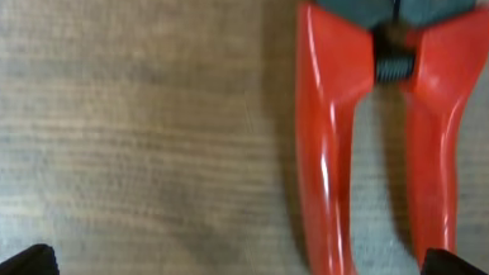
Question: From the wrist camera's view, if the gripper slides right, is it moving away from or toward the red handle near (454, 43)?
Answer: toward

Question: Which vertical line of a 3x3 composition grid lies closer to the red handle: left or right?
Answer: right

